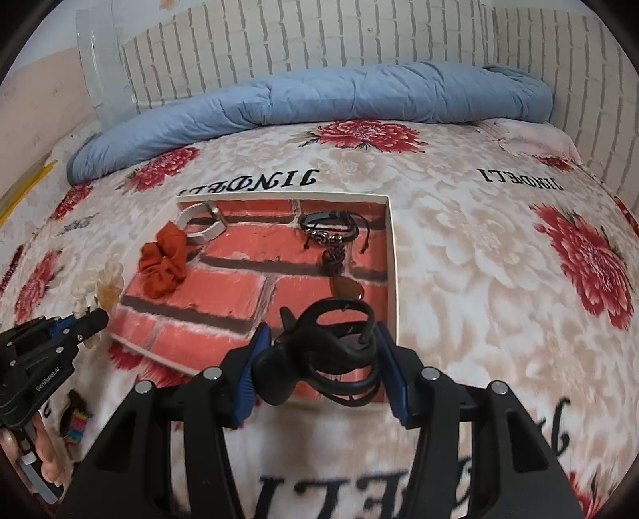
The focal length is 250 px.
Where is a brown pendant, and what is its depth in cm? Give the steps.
Position in the image: (342, 287)
Endpoints: (330, 285), (364, 289)
Apparent size = √((364 − 330)² + (289 − 285)²) = 34 px
Physical size ≈ 3.4 cm
Depth = focal length × physical size ÷ apparent size = 250 × 3.4 ÷ 34 = 25.0 cm
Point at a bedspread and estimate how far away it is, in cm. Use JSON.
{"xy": [518, 274], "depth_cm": 22.0}
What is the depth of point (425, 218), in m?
0.292
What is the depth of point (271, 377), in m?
0.083
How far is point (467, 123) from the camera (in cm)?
61.3
